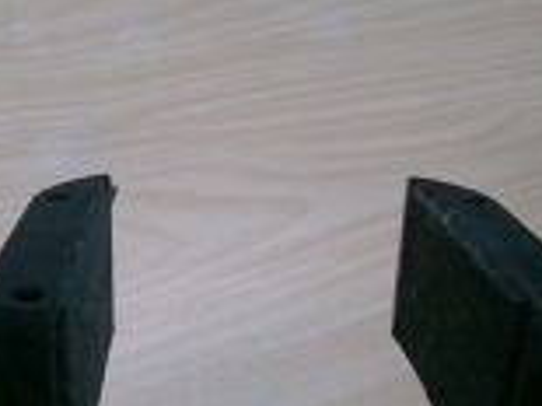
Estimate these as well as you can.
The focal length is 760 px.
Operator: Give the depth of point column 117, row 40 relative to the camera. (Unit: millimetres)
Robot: 318 mm.
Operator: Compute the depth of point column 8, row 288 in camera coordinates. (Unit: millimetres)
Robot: The camera is 80 mm from point column 8, row 288.
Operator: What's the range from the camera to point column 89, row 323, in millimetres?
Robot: Looks like 94 mm.
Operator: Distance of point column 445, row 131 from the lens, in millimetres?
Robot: It's roughly 350 mm from the lens.
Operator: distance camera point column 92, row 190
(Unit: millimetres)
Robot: It's 110 mm away.
